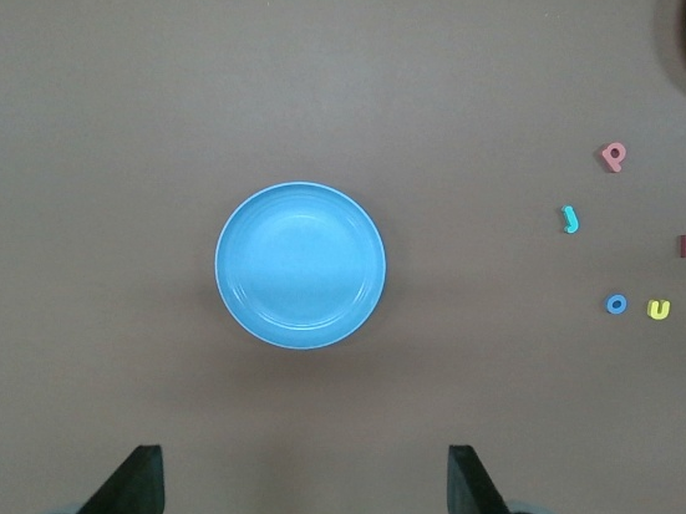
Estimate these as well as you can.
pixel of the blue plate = x=299, y=266
